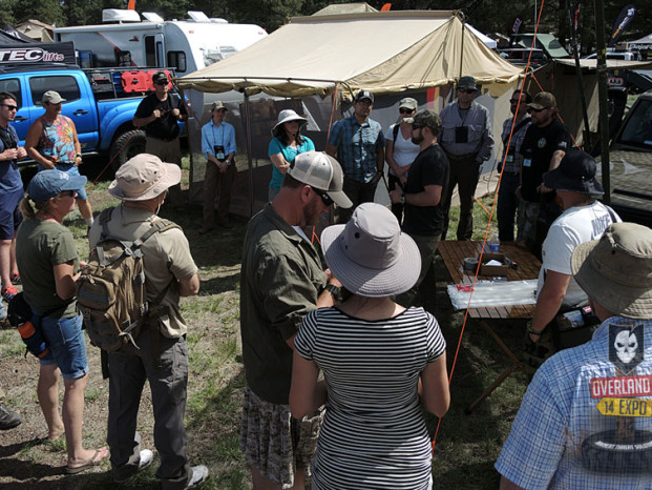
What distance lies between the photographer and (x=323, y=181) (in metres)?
2.31

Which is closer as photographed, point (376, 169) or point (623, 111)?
point (376, 169)

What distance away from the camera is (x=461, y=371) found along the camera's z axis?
172 inches

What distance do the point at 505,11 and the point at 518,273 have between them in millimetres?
30782

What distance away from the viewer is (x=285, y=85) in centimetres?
668

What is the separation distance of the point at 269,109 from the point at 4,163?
3234 mm

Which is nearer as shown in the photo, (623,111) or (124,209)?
(124,209)

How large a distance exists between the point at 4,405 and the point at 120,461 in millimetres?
1517

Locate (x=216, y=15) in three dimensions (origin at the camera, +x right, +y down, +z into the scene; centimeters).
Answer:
(-788, -1657, 3976)

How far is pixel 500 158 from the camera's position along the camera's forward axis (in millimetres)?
9452

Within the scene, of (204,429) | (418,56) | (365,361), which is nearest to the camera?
(365,361)

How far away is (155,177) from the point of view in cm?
275

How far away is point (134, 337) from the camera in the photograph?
275 centimetres

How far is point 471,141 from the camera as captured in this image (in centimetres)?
644

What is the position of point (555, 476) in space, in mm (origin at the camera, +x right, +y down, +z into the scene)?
(669, 674, 1587)

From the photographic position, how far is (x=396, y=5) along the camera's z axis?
101ft

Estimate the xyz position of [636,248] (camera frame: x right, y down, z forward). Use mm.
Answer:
(903, 11, 1580)

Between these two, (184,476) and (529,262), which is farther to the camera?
(529,262)

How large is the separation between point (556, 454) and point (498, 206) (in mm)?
5191

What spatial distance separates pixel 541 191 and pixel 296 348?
164 inches

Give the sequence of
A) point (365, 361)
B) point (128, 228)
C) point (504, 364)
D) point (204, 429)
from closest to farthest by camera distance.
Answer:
point (365, 361) → point (128, 228) → point (204, 429) → point (504, 364)

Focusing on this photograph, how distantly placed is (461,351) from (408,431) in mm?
2827

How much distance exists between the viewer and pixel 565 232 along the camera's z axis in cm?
281
